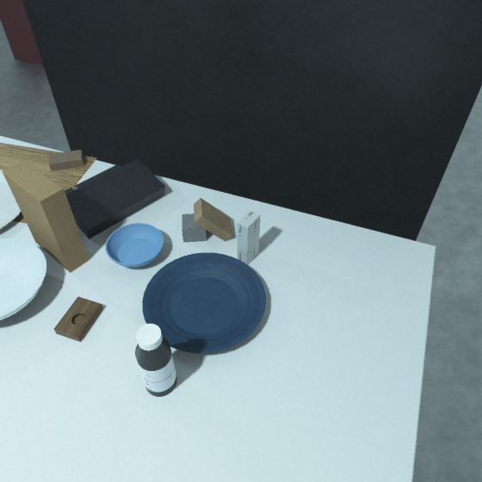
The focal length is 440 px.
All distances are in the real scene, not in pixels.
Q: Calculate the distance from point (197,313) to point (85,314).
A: 17 cm
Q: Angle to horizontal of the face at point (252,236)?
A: 90 deg
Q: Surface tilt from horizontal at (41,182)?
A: 0 deg
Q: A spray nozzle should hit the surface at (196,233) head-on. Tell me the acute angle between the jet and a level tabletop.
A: 0 deg
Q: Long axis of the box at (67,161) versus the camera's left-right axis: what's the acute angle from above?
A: 16 deg
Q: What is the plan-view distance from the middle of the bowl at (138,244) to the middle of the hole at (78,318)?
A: 16 cm
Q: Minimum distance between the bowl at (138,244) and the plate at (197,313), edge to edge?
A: 2 cm
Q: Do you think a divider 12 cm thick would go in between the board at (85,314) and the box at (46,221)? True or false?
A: false
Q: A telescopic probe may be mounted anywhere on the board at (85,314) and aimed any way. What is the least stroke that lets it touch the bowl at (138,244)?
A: 7 cm
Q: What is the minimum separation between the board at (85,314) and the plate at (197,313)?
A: 7 cm
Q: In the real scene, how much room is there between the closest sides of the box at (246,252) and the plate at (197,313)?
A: 1 cm
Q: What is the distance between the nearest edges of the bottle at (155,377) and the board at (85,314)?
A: 12 cm
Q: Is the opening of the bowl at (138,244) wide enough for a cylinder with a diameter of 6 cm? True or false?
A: true
